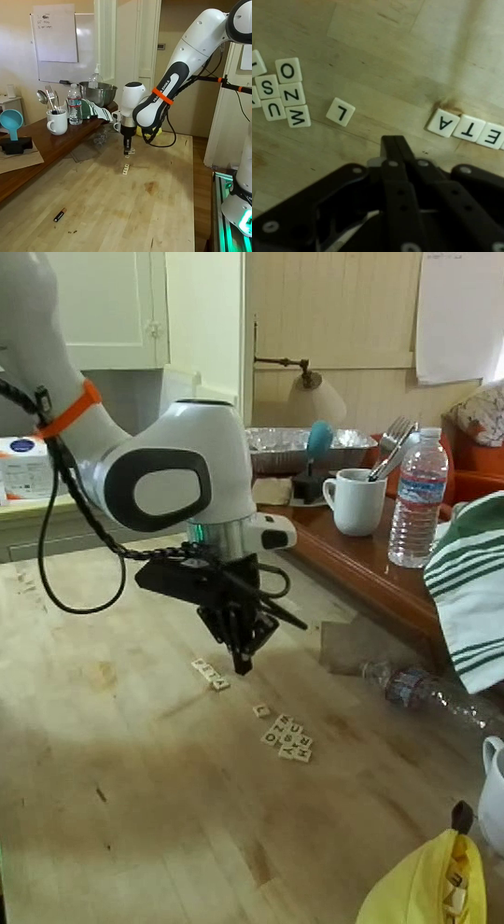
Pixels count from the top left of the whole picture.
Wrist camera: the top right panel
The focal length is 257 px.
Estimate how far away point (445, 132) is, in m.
0.202
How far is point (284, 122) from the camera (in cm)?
22.1
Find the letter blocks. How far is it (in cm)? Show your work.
Location: (470, 129)
Edge pixels: (463, 139), (474, 117)
Apparent span = sqrt((474 - 463)**2 + (139 - 117)**2) = 25 px
Actual span ~ 1.9 cm
Distance from the camera = focal length * actual span / apparent span = 257 * 1.9 / 25 = 19.5 cm
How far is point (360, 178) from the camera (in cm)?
11.4
